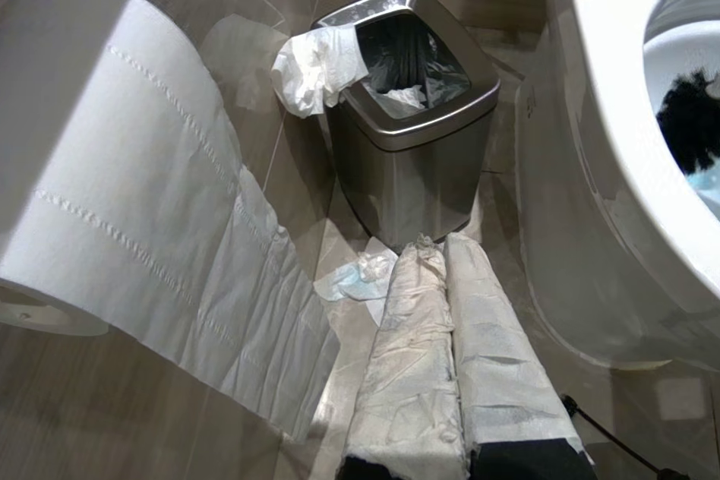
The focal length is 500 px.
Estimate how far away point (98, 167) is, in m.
0.148
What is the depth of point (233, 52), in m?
0.432
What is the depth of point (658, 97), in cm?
56.3
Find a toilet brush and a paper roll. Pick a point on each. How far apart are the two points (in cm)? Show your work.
Toilet brush: at (708, 108), depth ≈ 56.7 cm
Paper roll: at (86, 202), depth ≈ 14.6 cm
Offset across the image ≈ 48.1 cm
Depth offset = 56.7 − 14.6 = 42.1 cm
Distance = √(offset across the image² + depth offset²) = √(48.1² + 42.1²) = 63.9 cm
